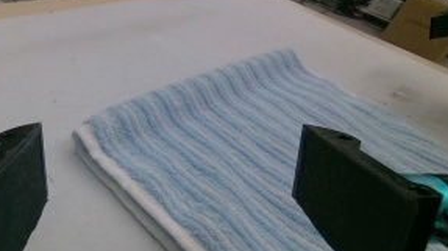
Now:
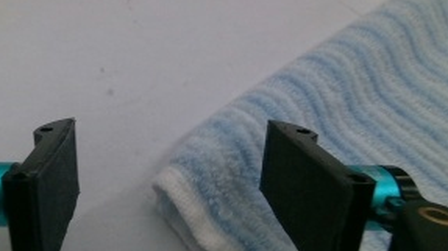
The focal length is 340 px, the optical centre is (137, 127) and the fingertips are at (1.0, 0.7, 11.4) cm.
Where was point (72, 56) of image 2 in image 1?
[34, 84]
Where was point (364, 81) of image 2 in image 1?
[199, 99]
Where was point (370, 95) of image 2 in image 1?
[203, 106]
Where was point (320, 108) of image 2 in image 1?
[170, 108]
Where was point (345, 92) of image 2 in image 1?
[186, 102]
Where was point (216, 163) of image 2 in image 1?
[105, 123]
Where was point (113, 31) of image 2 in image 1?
[60, 73]
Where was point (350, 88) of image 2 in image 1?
[189, 100]
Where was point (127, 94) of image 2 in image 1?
[65, 102]
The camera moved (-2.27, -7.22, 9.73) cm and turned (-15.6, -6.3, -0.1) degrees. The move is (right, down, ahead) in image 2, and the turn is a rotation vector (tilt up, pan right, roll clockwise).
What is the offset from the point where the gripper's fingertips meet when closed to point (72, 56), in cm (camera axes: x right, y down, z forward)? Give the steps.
Same point in image 1: (34, 84)
Lens distortion: small
With the camera's turn undone = (34, 84) rotated by (15.6, 6.3, 0.1) degrees = (68, -14)
Disparity in y = -14 - 56 = -70 px
Pixels from centre = -14 - 127 = -141 px
Depth = (focal length · move down - pixels from centre · move ahead) / disparity = (340 · (-7.22) - (-141) · 9.73) / (-70) = (-2454.8 - (-1371.93)) / (-70) = -1082.87 / (-70) = 15.5 cm
Right of the camera = (x - centre x) · depth / focal length = (72 - 137) · 15.5 / 340 = -3.0 cm
Down from the camera = (y - centre y) · depth / focal length = (56 - 127) · 15.5 / 340 = -3.2 cm
Offset = (right, down, depth) - fingertips = (-3.0, -3.2, 15.5) - (1.0, 0.7, 11.4) = (-4.0, -3.9, 4.1) cm
Would closing now pinch that exact spot? no
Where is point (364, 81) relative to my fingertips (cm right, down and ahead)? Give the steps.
Same point in image 1: (199, 99)
Lens distortion: small
With the camera's turn undone = (199, 99) rotated by (15.6, 6.3, 0.1) degrees = (244, -1)
Disparity in x = 244 - 364 = -120 px
Pixels from centre = 244 - 137 = 107 px
Depth = (focal length · move right - pixels from centre · move ahead) / disparity = (340 · (-2.27) - 107 · 9.73) / (-120) = (-771.8 - 1041.11) / (-120) = -1812.91 / (-120) = 15.1 cm
Right of the camera = (x - centre x) · depth / focal length = (364 - 137) · 15.1 / 340 = 10.1 cm
Down from the camera = (y - centre y) · depth / focal length = (81 - 127) · 15.1 / 340 = -2.0 cm
Offset = (right, down, depth) - fingertips = (10.1, -2.0, 15.1) - (1.0, 0.7, 11.4) = (9.1, -2.7, 3.7) cm
Would closing now pinch that exact spot? no
